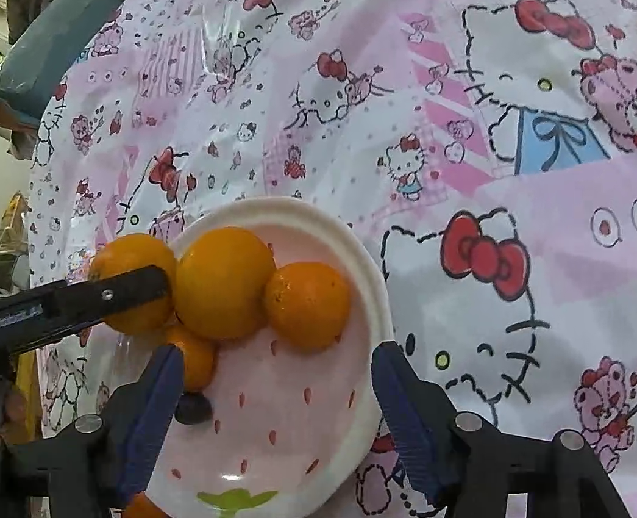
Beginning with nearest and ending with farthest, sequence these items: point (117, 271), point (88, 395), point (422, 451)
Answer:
point (422, 451), point (117, 271), point (88, 395)

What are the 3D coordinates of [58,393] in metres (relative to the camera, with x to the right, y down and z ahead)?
(-0.245, 0.132, 0.280)

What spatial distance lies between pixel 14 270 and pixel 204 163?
1955 mm

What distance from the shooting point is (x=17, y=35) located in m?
0.551

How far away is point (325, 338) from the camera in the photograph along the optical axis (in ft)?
0.589

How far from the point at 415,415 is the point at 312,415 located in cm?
11.2

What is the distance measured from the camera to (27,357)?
3.695ft

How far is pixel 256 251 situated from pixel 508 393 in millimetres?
141

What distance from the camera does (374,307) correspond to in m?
0.168

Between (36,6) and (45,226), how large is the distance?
1.966 ft

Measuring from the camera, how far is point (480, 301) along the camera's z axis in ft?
0.476

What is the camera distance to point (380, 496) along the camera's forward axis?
0.464 feet

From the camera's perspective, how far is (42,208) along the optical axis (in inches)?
15.22

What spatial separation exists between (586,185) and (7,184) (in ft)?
8.911

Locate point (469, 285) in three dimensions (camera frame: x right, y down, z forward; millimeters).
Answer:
(64, 11, 150)

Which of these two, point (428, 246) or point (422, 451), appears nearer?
point (422, 451)

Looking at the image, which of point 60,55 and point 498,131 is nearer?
point 498,131

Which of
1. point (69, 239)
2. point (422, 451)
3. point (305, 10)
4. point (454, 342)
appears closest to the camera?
point (422, 451)

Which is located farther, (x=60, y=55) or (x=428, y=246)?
(x=60, y=55)

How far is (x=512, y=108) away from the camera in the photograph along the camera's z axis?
0.168 metres

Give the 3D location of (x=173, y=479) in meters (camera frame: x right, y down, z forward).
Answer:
(-0.083, 0.133, 0.185)

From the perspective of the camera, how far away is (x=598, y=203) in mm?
131

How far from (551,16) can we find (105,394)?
0.410 m
